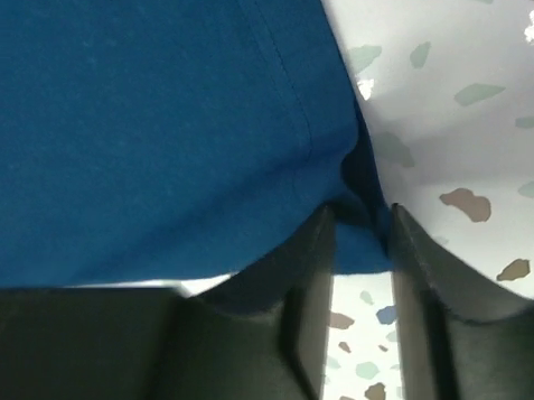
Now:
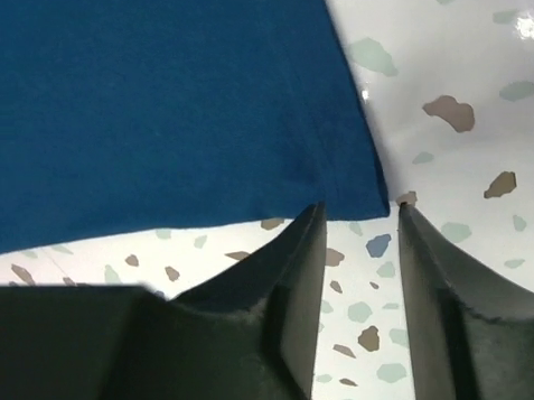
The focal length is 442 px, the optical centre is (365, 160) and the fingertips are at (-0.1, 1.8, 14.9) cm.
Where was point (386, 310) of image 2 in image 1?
[393, 370]
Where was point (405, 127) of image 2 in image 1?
[421, 213]
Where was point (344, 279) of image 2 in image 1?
[353, 341]
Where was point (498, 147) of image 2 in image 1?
[514, 237]
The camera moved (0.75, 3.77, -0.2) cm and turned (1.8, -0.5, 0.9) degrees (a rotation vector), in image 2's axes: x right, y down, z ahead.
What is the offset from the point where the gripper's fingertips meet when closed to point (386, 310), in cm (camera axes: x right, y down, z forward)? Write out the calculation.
Match in image 1: (393, 370)
Lens distortion: small
Without the rotation = (393, 370) rotated by (-1.8, 0.5, -0.9) degrees = (401, 387)
Disparity in y = 387 - 310 = 77 px
Pixels from centre = 387 - 160 = 227 px
Depth = (focal length · move down - pixels from centre · move ahead) / disparity = (442 · 3.77 - 227 · (-0.2)) / 77 = (1666.34 - (-45.4)) / 77 = 1711.74 / 77 = 22.2 cm
Right of the camera = (x - centre x) · depth / focal length = (386 - 365) · 22.2 / 442 = 1.1 cm
Down from the camera = (y - centre y) · depth / focal length = (310 - 160) · 22.2 / 442 = 7.5 cm
Offset = (right, down, depth) - fingertips = (1.1, 7.5, 22.2) - (-0.1, 1.8, 14.9) = (1.2, 5.7, 7.3) cm
Would the fingertips close on that exact spot? no
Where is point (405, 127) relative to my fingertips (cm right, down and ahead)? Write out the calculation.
Match in image 1: (421, 213)
Lens distortion: small
Without the rotation = (421, 213) rotated by (-1.8, 0.5, -0.9) degrees = (426, 226)
Disparity in y = 226 - 127 = 99 px
Pixels from centre = 226 - 160 = 66 px
Depth = (focal length · move down - pixels from centre · move ahead) / disparity = (442 · 3.77 - 66 · (-0.2)) / 99 = (1666.34 - (-13.2)) / 99 = 1679.54 / 99 = 17.0 cm
Right of the camera = (x - centre x) · depth / focal length = (405 - 365) · 17.0 / 442 = 1.5 cm
Down from the camera = (y - centre y) · depth / focal length = (127 - 160) · 17.0 / 442 = -1.3 cm
Offset = (right, down, depth) - fingertips = (1.5, -1.3, 17.0) - (-0.1, 1.8, 14.9) = (1.6, -3.1, 2.1) cm
Would the fingertips close on that exact spot? no
